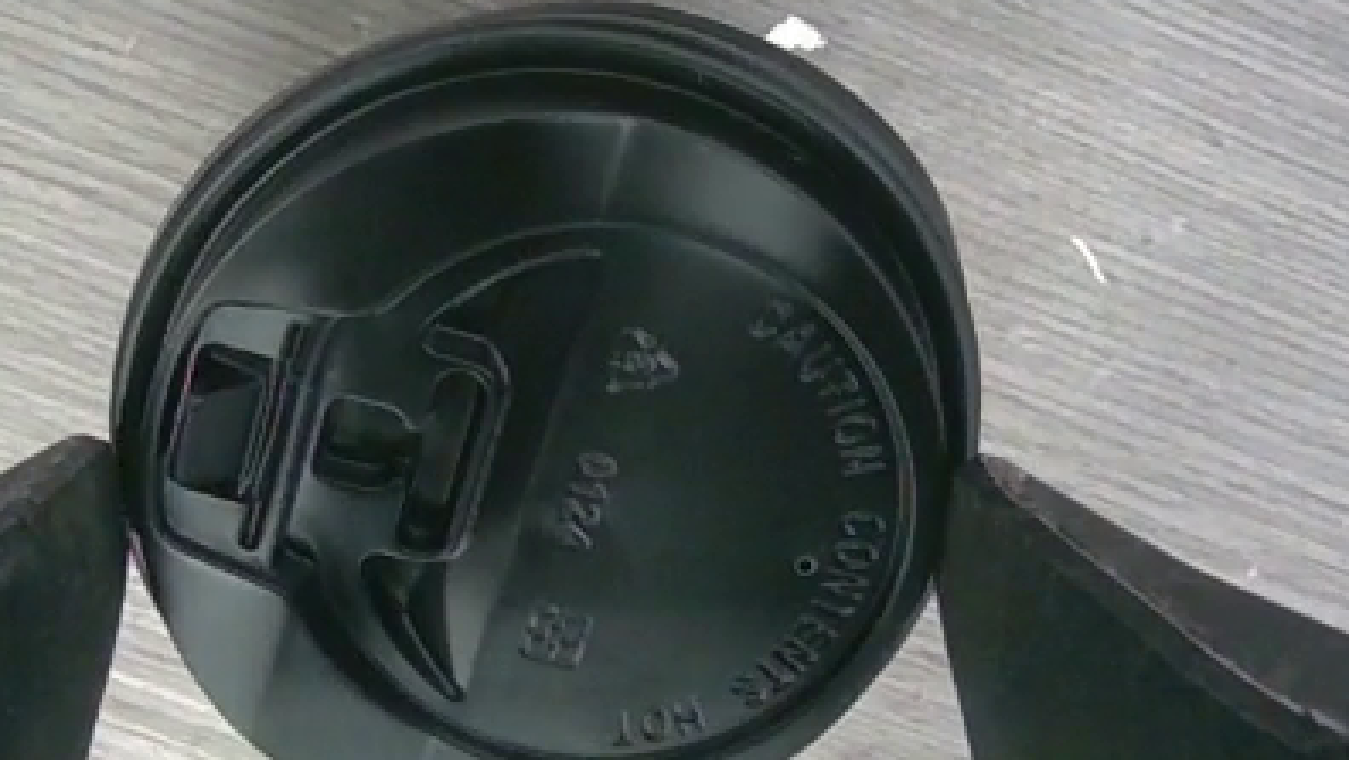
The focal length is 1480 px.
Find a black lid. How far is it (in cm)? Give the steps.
Position in the image: (546, 390)
Edge pixels: (127, 496), (973, 347)
Size in the image = √((973 - 127)² + (496 - 347)²) = 859 px
Actual size ≈ 8.5 cm
Depth = focal length · actual size / size in the image = 1480 · 8.5 / 859 = 14.6 cm
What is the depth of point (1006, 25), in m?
0.244
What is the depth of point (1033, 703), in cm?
12.0
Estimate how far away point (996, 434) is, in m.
0.267
